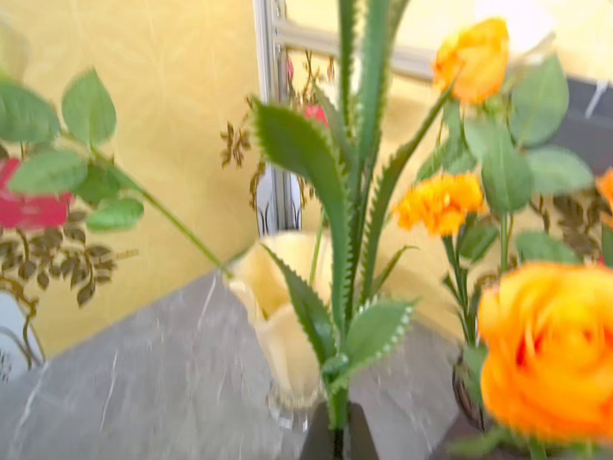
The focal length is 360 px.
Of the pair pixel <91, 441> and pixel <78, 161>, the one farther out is pixel <91, 441>.
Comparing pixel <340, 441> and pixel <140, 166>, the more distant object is pixel <140, 166>.
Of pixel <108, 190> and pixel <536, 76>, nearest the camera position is pixel <536, 76>.
